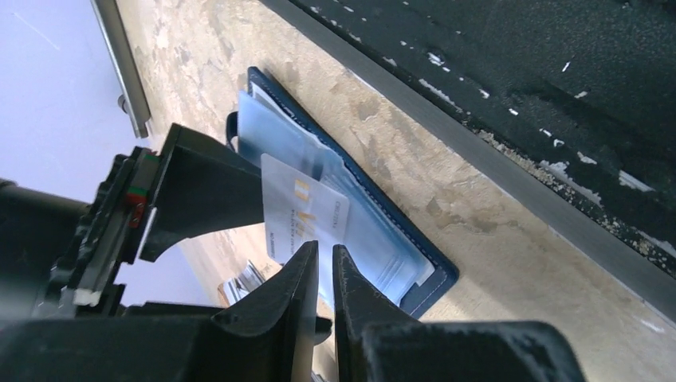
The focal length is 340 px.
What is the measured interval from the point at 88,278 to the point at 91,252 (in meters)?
0.010

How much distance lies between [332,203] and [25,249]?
0.121 metres

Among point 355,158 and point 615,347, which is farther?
point 355,158

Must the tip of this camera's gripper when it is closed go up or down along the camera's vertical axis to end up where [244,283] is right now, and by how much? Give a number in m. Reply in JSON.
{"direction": "down", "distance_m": 0.070}

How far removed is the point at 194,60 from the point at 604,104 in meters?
0.299

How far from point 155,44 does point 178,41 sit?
91 mm

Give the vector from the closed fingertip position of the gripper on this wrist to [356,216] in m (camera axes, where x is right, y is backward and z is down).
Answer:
(0.014, -0.011, -0.014)

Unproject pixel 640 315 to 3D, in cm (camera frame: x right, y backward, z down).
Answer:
(7.8, -8.9, 3.2)

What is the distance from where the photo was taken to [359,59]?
0.138 meters

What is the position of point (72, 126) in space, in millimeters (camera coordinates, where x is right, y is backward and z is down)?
(-446, -557, -110)

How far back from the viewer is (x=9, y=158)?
0.530 meters

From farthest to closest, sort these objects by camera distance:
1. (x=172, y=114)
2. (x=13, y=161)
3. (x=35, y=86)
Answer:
(x=13, y=161)
(x=35, y=86)
(x=172, y=114)

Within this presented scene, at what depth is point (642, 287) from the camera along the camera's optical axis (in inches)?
3.42

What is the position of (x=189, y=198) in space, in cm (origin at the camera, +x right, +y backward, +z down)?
(-8.5, -18.8, 0.3)

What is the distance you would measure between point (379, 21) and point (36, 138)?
0.648 m

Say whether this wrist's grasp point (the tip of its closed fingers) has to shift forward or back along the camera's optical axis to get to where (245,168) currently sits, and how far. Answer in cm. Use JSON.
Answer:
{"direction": "forward", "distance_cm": 3.6}

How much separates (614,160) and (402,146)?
7.0 centimetres

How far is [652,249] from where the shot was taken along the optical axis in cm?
8.3

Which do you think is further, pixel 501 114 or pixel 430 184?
pixel 430 184

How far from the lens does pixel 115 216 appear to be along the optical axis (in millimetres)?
135

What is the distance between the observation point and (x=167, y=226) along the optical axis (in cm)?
19.8

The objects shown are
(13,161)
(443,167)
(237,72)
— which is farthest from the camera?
(13,161)

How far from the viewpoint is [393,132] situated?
13.7 cm

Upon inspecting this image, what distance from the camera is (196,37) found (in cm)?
26.9

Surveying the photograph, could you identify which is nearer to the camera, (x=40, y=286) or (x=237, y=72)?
(x=40, y=286)

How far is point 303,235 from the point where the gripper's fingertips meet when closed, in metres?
0.042

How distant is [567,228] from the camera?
3.81 inches
